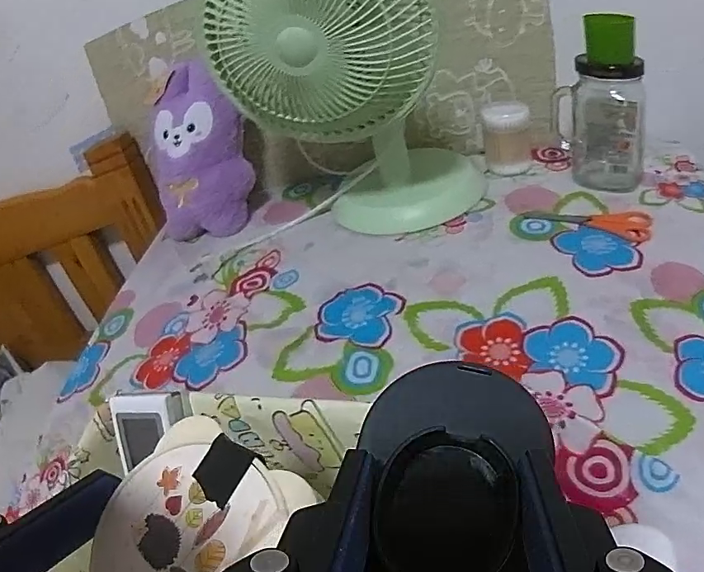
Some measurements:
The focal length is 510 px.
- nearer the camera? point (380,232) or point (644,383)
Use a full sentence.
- In this photo, of point (380,232) and point (644,383), the one closer to the camera is point (644,383).
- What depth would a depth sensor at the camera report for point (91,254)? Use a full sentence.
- The range from the camera to point (91,254) is 29.6 inches.
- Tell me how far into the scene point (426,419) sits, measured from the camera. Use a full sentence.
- Relative to the camera, point (426,419) sits at a depth of 5.1 inches.
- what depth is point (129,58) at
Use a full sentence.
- The depth of point (129,58) is 23.4 inches.
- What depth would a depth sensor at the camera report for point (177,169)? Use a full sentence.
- The camera is separated from point (177,169) by 22.6 inches.
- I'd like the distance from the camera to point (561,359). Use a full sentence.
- The camera is separated from point (561,359) by 12.9 inches.
